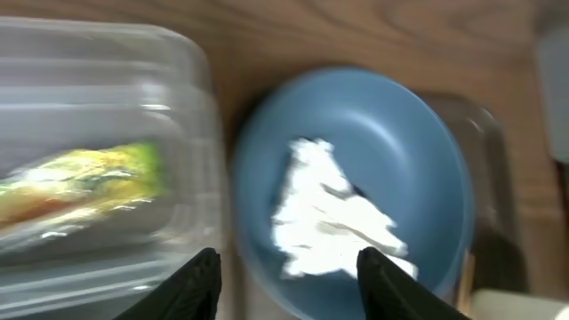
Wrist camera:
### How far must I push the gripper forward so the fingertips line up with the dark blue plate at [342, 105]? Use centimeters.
~18.7 cm

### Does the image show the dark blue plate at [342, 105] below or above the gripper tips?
Above

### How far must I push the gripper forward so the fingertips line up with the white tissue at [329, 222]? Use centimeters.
~11.4 cm

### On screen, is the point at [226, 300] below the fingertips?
Yes

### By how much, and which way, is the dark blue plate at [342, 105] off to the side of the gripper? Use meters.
Right: 0.051 m

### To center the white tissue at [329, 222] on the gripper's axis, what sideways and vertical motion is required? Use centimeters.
Right: 3.5 cm, down: 7.3 cm

